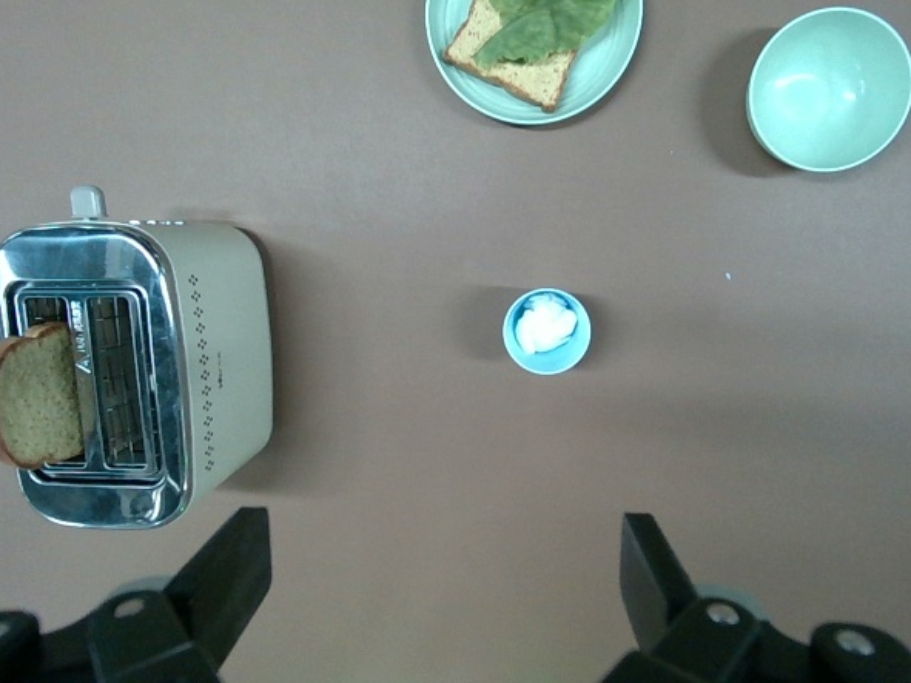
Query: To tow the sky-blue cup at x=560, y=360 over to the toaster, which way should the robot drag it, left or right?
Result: Left
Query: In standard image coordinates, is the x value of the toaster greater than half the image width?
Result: No
